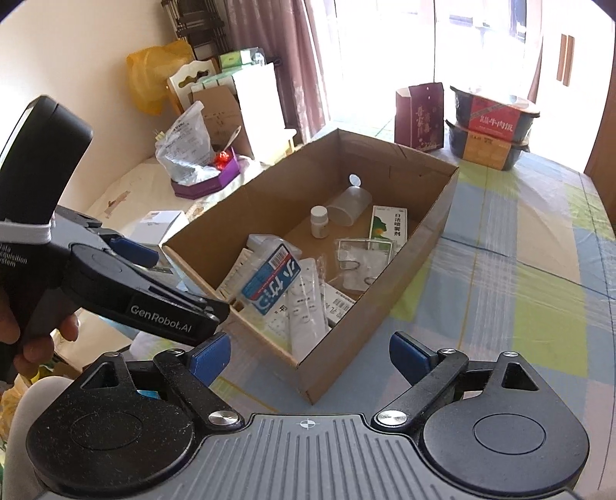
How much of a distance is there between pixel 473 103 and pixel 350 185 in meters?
0.309

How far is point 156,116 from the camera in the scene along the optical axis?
134.4 centimetres

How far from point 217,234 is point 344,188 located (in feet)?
0.872

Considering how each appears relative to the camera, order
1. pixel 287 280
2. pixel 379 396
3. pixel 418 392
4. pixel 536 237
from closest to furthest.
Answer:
pixel 418 392 < pixel 379 396 < pixel 287 280 < pixel 536 237

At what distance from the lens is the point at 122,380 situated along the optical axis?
0.214 ft

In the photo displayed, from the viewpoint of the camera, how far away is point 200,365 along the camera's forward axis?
0.323 feet

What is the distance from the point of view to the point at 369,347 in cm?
32.5

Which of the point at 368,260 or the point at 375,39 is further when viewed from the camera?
the point at 375,39

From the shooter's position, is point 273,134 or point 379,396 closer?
point 379,396

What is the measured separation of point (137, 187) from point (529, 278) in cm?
153.5

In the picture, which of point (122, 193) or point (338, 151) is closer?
point (338, 151)

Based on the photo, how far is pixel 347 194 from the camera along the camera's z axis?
47.4cm

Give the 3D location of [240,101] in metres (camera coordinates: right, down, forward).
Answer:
(-0.273, -0.694, 1.044)

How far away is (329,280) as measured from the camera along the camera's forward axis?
0.393 m

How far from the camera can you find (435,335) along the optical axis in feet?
1.053

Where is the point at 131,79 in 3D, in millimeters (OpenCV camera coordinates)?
(-885, -949, 1022)

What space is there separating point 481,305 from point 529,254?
0.514 ft

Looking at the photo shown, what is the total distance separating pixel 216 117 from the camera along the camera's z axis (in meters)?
1.110

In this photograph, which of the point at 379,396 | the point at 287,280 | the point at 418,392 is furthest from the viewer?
the point at 287,280

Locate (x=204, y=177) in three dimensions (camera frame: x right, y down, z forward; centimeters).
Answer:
(-39.3, -34.7, 103.3)

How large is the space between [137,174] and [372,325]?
1.522 metres

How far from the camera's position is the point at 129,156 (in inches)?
52.35

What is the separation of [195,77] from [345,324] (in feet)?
5.060
